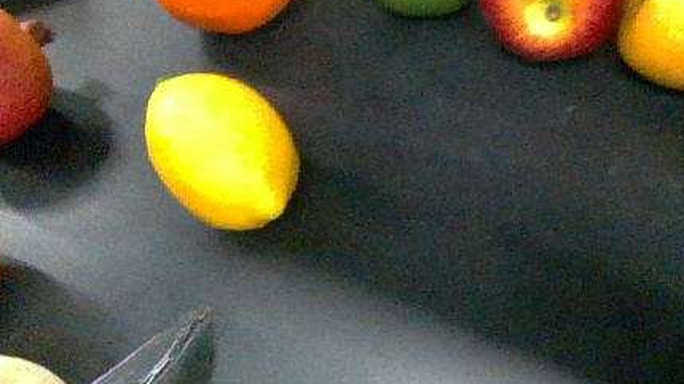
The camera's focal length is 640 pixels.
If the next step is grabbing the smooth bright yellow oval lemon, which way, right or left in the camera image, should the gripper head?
left

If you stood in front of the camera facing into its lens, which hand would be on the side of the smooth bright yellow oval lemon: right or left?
right

